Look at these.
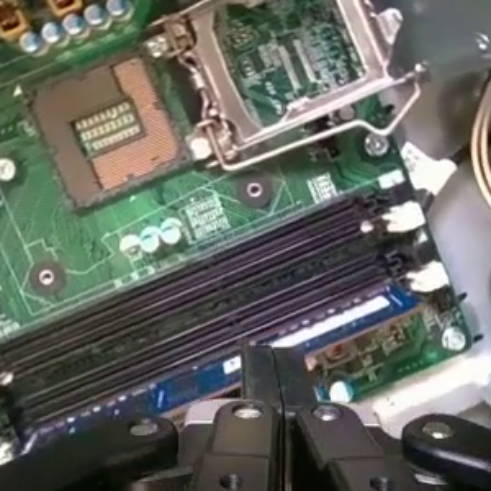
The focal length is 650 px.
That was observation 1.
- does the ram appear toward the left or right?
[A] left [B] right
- B
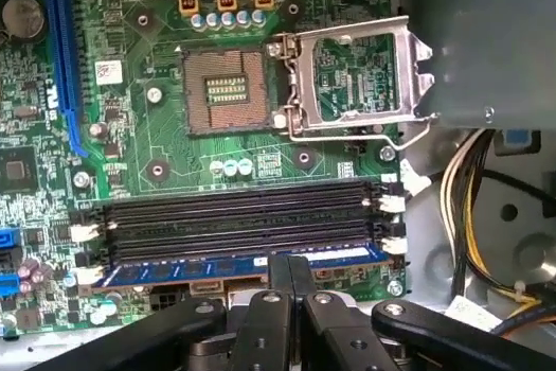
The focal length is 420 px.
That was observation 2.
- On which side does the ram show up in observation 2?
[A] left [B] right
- A
